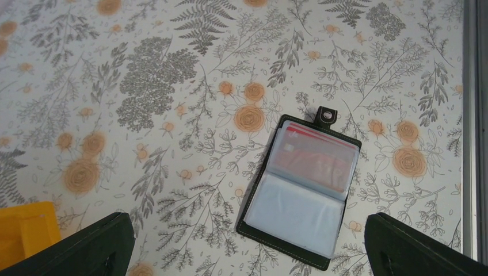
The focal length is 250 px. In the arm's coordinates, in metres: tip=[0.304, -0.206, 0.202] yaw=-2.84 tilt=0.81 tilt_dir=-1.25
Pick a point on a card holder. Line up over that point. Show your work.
Card holder: pixel (290, 218)
Going straight down, the gripper lands at: (254, 232)
Gap right in the image: about 0.039 m
Gap up in the image: about 0.014 m
Image right, in the arm's axes = (cos(yaw), sin(yaw)) = (cos(-2.84), sin(-2.84)) = (-0.955, -0.297)
Image up, in the arm's axes = (-sin(yaw), cos(yaw)) = (0.297, -0.955)
Move = gap right * image right + gap up * image up = 0.039 * (-0.955, -0.297) + 0.014 * (0.297, -0.955) = (-0.033, -0.025) m
Goal = tip + move = (0.304, -0.206) + (-0.033, -0.025) = (0.271, -0.231) m
Distance to move = sqrt((-0.033)^2 + (-0.025)^2) = 0.041 m
Lined up to begin with (within 0.02 m)? 0.041 >= 0.02, so no
